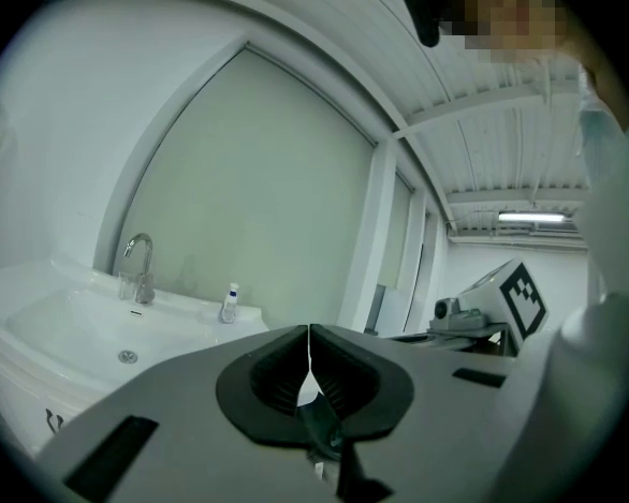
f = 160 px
3D distance between the spot at pixel (375,226) and the spot at pixel (244,292) ... 108 cm.
proximity winner the spot at pixel (244,292) vs the spot at pixel (352,298) ... The spot at pixel (244,292).
the spot at pixel (442,136) z distance from camera ... 132 cm.
measured depth of the spot at pixel (375,226) ... 129 cm.
range to the spot at pixel (443,233) ... 271 cm.
